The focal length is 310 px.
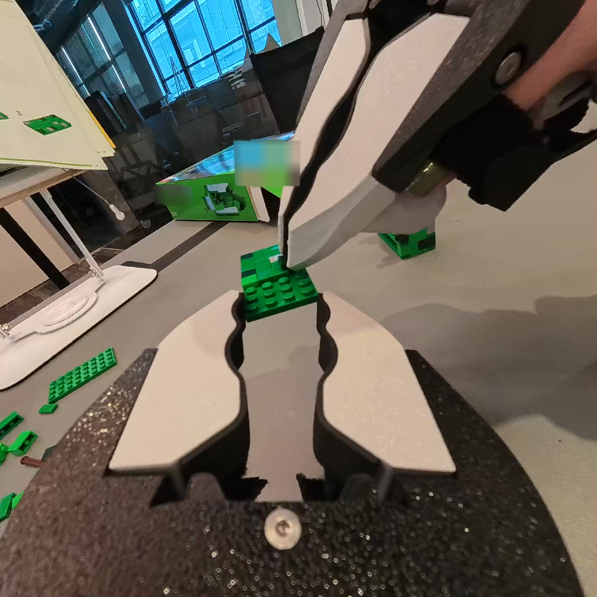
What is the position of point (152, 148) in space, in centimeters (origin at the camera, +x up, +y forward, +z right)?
(183.7, 378.2, -182.4)

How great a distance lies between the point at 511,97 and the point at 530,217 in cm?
24.1

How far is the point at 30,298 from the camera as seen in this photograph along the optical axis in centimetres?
280.6

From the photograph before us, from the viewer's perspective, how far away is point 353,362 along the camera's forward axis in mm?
89

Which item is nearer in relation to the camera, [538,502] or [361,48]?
[538,502]

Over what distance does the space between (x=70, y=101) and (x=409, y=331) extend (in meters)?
0.467

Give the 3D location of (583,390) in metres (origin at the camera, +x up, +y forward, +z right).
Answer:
(-0.047, 0.158, 0.139)

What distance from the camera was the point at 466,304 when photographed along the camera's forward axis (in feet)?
0.742

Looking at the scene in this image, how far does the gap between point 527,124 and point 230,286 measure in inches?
11.29

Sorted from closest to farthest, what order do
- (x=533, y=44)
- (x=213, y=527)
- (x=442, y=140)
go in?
(x=213, y=527), (x=533, y=44), (x=442, y=140)

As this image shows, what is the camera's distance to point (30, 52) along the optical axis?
0.349 m

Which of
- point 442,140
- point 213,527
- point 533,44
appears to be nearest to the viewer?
point 213,527

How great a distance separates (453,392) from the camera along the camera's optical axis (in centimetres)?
8.1

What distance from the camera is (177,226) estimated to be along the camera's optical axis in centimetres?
59.4

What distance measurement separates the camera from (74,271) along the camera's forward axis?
308.3cm

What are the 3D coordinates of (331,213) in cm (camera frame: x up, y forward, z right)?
(3.0, 11.5, 1.1)

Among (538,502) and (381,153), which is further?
(381,153)

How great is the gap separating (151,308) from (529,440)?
0.355 m

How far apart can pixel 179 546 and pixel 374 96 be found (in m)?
0.127

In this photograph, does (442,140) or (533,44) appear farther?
(442,140)

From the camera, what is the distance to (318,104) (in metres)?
0.133

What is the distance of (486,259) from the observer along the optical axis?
26.0cm

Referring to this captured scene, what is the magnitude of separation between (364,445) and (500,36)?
0.097 meters
